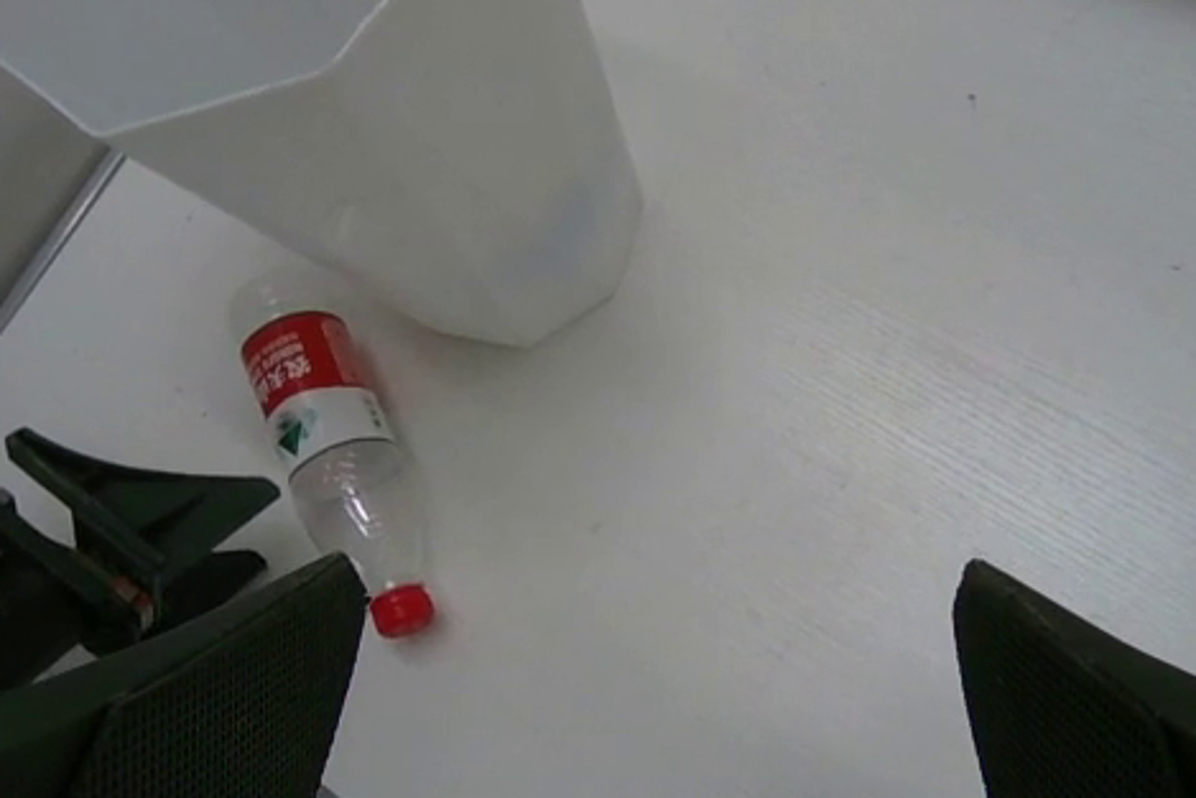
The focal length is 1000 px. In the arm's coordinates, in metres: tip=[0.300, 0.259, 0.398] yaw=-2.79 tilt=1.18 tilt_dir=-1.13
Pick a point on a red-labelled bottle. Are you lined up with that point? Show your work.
Red-labelled bottle: at (353, 485)
Going straight down, the gripper lands at: (851, 703)
Offset right in the image ≈ -0.261 m
Offset up in the image ≈ 0.115 m
Image right, in the arm's axes = (cos(yaw), sin(yaw)) = (cos(-2.79), sin(-2.79)) = (-0.939, -0.344)
Image up, in the arm's axes = (-sin(yaw), cos(yaw)) = (0.344, -0.939)
Move = offset right × image right + offset up × image up = -0.261 × (-0.939, -0.344) + 0.115 × (0.344, -0.939) = (0.285, -0.018) m
Target = tip + move = (0.300, 0.259) + (0.285, -0.018) = (0.585, 0.241) m
Distance to move = √(0.285² + (-0.018)²) = 0.286 m
Lined up (within 0.02 m)? 0.286 ≥ 0.02, so no
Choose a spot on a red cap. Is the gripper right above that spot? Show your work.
Red cap: at (404, 608)
Going straight down, the gripper lands at: (851, 703)
Offset right in the image ≈ -0.231 m
Offset up in the image ≈ 0.049 m
Image right, in the arm's axes = (cos(yaw), sin(yaw)) = (cos(-2.79), sin(-2.79)) = (-0.939, -0.344)
Image up, in the arm's axes = (-sin(yaw), cos(yaw)) = (0.344, -0.939)
Move = offset right × image right + offset up × image up = -0.231 × (-0.939, -0.344) + 0.049 × (0.344, -0.939) = (0.234, 0.033) m
Target = tip + move = (0.300, 0.259) + (0.234, 0.033) = (0.534, 0.292) m
Distance to move = √(0.234² + 0.033²) = 0.236 m
Lined up (within 0.02 m)? 0.236 ≥ 0.02, so no
